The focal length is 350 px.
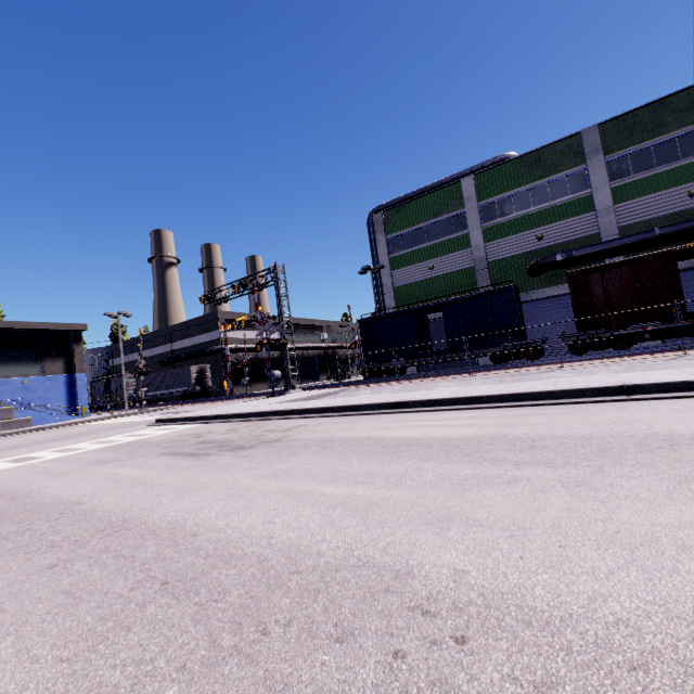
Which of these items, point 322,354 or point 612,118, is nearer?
point 612,118

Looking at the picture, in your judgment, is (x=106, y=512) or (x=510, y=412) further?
(x=510, y=412)

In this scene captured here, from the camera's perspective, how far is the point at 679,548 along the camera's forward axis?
2.01 metres

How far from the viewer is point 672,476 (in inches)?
118

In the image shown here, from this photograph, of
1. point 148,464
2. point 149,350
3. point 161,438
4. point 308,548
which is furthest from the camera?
point 149,350

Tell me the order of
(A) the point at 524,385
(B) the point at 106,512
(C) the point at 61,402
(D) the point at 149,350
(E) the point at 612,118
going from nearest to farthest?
(B) the point at 106,512 < (A) the point at 524,385 < (E) the point at 612,118 < (C) the point at 61,402 < (D) the point at 149,350

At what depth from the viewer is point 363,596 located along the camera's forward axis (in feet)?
6.40

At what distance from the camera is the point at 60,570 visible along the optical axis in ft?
9.06

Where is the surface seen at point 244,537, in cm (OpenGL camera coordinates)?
(-86, -160, -293)

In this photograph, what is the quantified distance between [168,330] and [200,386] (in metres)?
14.8

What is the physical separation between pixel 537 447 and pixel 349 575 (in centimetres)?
328

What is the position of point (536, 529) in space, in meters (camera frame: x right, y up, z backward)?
(1.32, -1.28, -2.42)

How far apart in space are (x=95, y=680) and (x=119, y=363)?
223 feet

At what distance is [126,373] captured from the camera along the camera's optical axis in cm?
4722

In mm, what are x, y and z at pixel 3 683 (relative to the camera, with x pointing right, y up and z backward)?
(-1650, -1618, -1668)

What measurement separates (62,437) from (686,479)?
69.5 ft

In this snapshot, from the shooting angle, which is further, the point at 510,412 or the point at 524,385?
the point at 524,385

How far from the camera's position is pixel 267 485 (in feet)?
14.2

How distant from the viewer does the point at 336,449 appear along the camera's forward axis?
5836mm

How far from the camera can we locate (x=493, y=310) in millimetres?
21734

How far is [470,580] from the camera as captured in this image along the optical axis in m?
1.97

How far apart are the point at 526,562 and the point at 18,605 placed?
332 cm

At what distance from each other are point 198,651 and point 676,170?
30.6 m
